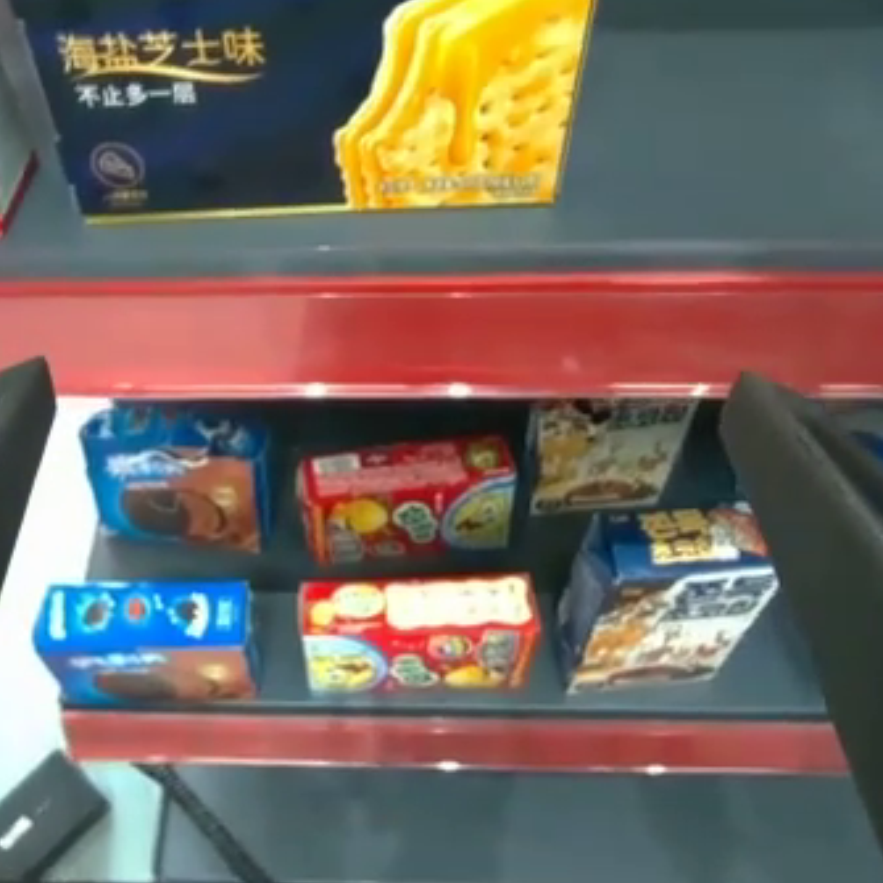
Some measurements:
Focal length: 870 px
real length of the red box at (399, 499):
14.4 centimeters
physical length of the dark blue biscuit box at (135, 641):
13.5 centimeters
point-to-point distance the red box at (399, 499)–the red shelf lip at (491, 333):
32.9 centimeters
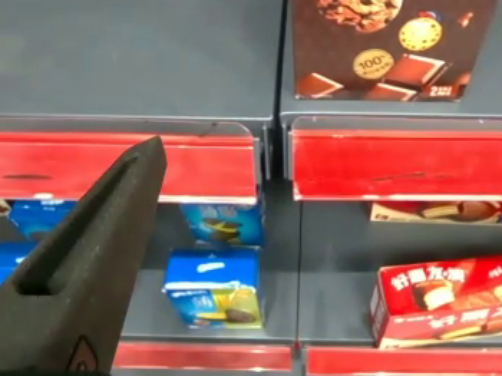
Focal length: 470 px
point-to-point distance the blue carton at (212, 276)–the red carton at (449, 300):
25.0 centimeters
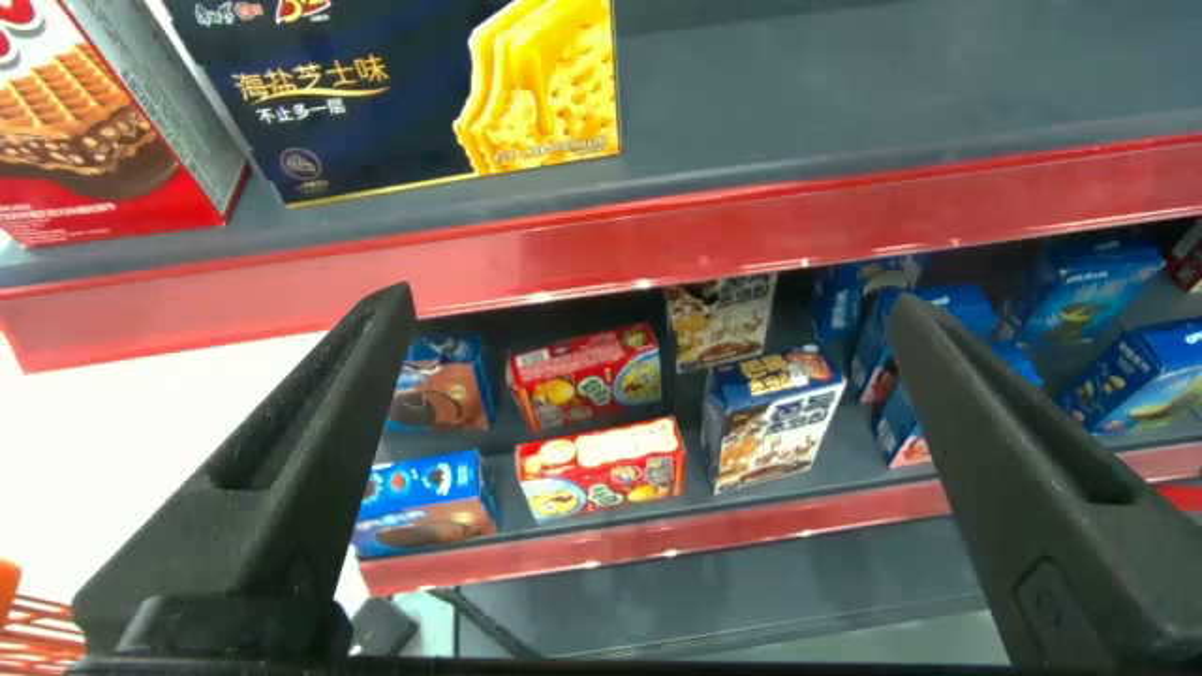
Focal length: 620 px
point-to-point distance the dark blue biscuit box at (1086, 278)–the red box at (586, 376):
48.8 centimeters
